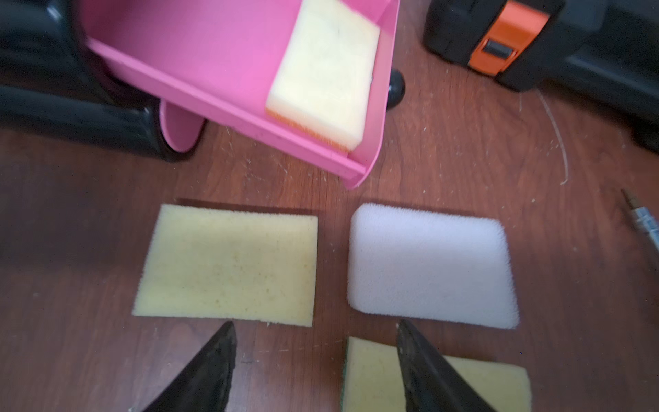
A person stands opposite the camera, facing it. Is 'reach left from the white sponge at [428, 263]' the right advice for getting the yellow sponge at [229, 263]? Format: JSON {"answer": "no"}
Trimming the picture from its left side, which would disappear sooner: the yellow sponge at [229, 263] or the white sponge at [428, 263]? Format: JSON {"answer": "the yellow sponge"}
